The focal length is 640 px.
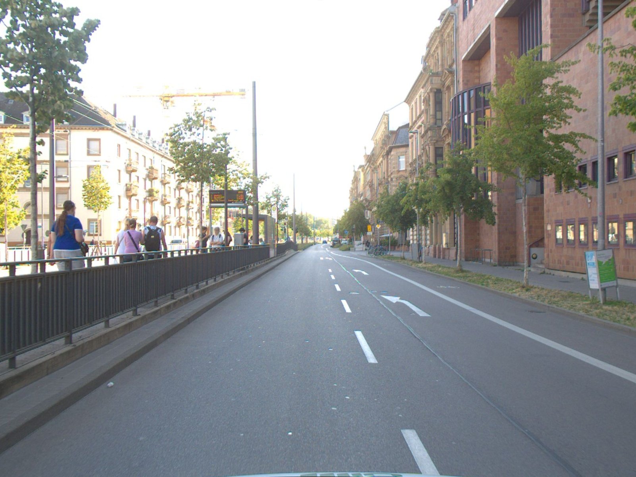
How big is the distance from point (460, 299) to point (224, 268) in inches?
296

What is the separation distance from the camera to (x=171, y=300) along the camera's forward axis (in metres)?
12.8

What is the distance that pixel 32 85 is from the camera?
8.35m

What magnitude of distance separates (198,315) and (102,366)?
5.34 metres

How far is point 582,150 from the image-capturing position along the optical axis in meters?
23.3

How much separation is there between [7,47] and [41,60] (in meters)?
0.91

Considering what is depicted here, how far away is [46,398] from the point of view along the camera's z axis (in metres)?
5.70

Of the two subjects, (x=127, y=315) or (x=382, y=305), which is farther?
(x=382, y=305)

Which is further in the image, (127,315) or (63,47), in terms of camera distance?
(127,315)

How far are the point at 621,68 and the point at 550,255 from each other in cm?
1597

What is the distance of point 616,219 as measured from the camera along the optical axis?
2063cm

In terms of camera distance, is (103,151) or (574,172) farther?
(103,151)

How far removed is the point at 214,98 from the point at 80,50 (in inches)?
481

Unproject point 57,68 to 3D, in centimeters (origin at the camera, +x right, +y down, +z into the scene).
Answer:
(-337, -209, 829)

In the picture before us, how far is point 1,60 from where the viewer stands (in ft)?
28.1

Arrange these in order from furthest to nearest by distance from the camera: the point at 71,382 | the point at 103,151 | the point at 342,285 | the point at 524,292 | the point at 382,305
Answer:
the point at 103,151 → the point at 342,285 → the point at 524,292 → the point at 382,305 → the point at 71,382

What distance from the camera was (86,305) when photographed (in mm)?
7978

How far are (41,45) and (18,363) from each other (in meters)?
4.10

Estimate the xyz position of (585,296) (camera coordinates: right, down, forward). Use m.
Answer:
(7.08, 1.46, 17.00)

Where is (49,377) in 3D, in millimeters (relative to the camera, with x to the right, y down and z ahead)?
(-2722, 1349, 6525)

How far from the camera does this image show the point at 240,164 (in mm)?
31733

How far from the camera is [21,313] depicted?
619 centimetres

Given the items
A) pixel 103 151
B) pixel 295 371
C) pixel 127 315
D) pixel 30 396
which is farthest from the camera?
pixel 103 151
